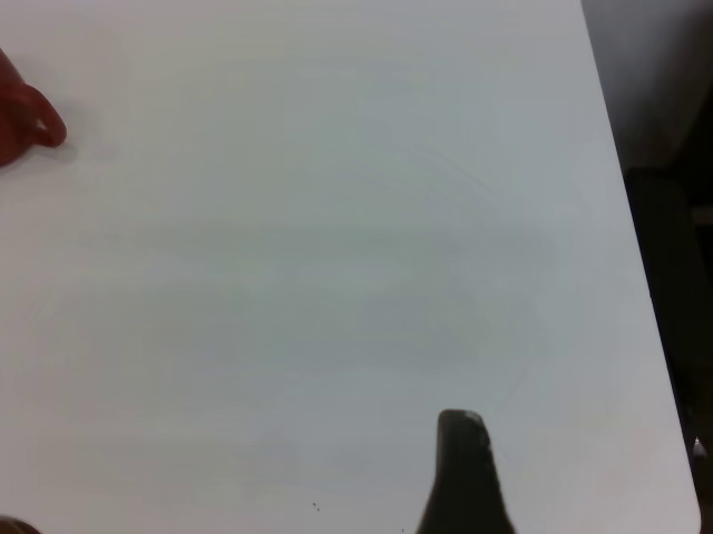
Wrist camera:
Query: does the spot at pixel x=353, y=437 sit closer to the lens than the spot at pixel x=304, y=145 does
Answer in JSON.
Result: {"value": true}
Query: does the spot at pixel x=642, y=276 sit closer to the lens than the spot at pixel x=594, y=468 does
Answer in JSON.
Result: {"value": false}
Query: does the spot at pixel x=323, y=75 sit closer to the lens than the spot at pixel x=575, y=303 does
Answer in JSON.
Result: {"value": false}
Query: Judging from the image, how far is the spot at pixel x=233, y=165 from the spot at pixel x=642, y=276? (Unit: millimeters) Roughly is fine. Answer in JSON.
Result: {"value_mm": 341}
Query: Estimate, in the real 3D scene, the distance from the spot at pixel x=304, y=145 to the spot at pixel x=353, y=437. (Unit: millimeters) Roughly is fine. Answer in JSON.
Result: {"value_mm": 258}
